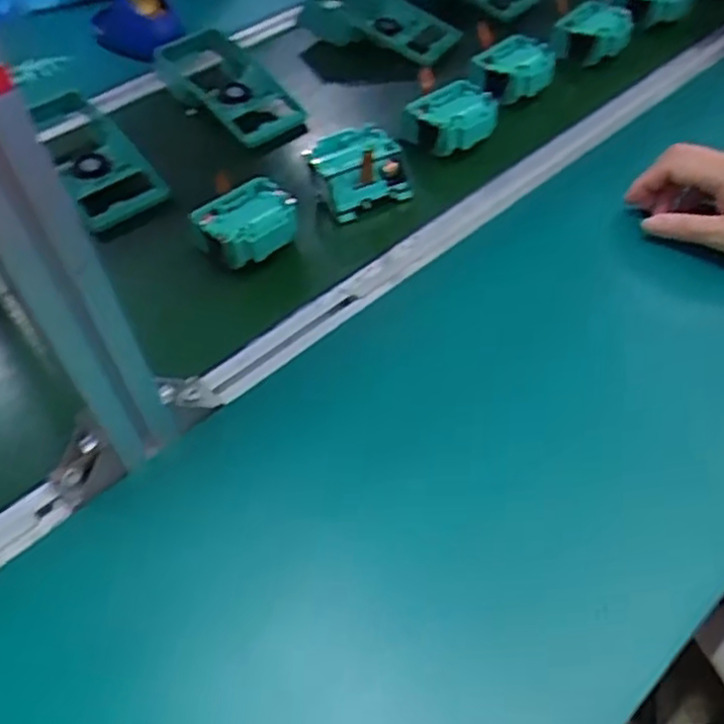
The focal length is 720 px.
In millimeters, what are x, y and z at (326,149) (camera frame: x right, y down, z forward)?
(-32, -191, 649)

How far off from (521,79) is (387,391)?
0.342 m

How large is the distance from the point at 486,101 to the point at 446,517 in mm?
385

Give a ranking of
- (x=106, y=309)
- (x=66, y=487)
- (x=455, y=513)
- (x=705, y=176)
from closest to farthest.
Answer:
(x=106, y=309)
(x=66, y=487)
(x=705, y=176)
(x=455, y=513)

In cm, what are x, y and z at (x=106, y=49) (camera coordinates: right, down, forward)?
(-32.3, -39.7, 91.7)

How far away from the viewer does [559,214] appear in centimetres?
60.7

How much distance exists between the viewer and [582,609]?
694 mm

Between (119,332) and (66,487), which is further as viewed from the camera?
(66,487)

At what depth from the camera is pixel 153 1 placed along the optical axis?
855 millimetres

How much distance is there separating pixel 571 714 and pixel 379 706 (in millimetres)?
183

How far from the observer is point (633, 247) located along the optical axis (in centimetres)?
57.5

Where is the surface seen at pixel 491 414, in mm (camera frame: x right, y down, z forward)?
(114, 46, 636)

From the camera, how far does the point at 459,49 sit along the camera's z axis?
2.576 ft

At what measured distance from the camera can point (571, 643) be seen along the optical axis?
0.690 m

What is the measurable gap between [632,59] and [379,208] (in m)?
0.316

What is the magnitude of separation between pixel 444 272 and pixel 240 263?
0.169 m

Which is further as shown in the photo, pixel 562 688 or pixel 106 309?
pixel 562 688

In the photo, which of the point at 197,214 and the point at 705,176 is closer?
the point at 705,176

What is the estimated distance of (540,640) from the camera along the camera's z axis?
68.6 centimetres

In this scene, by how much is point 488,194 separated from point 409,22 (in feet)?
1.018

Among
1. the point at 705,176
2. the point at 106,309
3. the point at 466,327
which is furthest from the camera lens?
the point at 466,327

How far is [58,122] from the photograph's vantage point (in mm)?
749

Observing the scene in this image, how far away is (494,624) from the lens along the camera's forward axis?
680 millimetres
